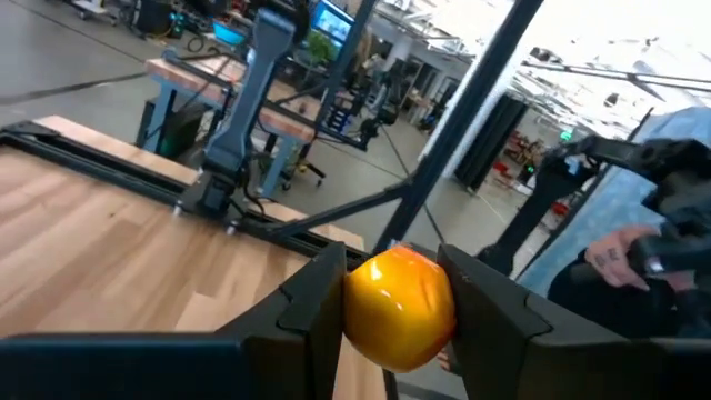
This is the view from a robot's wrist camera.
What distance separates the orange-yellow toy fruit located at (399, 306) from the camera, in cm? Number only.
9

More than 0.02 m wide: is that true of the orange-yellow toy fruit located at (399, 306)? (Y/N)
Y.

